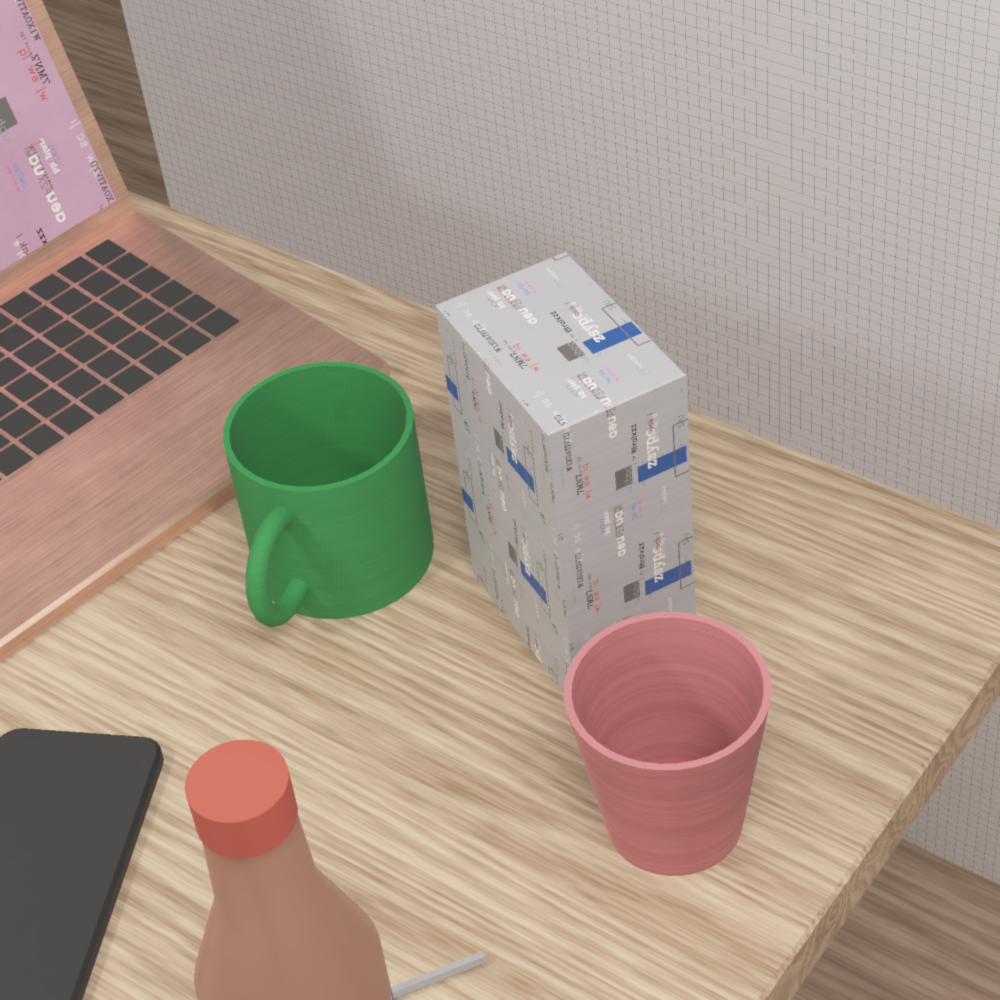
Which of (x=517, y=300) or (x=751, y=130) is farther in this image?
(x=751, y=130)

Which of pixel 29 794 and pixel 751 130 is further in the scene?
pixel 751 130

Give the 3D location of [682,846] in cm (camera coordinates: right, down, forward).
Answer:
(7.1, 13.5, 84.2)

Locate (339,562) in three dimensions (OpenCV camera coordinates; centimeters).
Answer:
(-7.1, 2.7, 95.3)

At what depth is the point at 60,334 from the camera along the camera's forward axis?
1.12m

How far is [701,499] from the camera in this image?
39.84 inches

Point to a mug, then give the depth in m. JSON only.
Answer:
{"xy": [335, 525], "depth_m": 0.937}

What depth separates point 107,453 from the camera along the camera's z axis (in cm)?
105.5

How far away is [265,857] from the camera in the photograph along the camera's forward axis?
623 millimetres

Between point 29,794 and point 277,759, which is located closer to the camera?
point 277,759

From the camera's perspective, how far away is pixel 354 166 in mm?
1582

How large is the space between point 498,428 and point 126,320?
33.0cm

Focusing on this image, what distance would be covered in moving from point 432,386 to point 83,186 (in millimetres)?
240

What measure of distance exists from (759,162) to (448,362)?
0.51 meters

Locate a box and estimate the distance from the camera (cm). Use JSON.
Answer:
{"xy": [568, 457], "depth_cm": 83.0}

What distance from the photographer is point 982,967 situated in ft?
5.29

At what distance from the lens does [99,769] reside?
0.92m

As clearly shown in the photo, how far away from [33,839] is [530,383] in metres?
0.28

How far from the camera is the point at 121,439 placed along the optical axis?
106.1 cm
